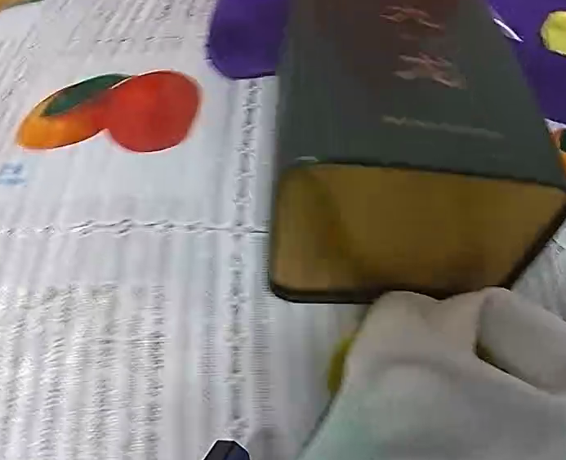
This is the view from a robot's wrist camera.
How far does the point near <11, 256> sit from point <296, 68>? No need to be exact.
11 cm
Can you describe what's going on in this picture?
A dark, box-shaped object with reddish markings on top and a golden-brown end sits on a pale patterned cloth printed with colourful fruit. A whitish glove-like fabric item lies in front of it at the lower right. Part of something dark blue pokes in at the bottom edge.
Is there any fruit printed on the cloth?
Yes, there is.
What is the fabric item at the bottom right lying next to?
A dark box-like object
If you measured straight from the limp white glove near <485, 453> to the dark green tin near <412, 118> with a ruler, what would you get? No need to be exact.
9 cm
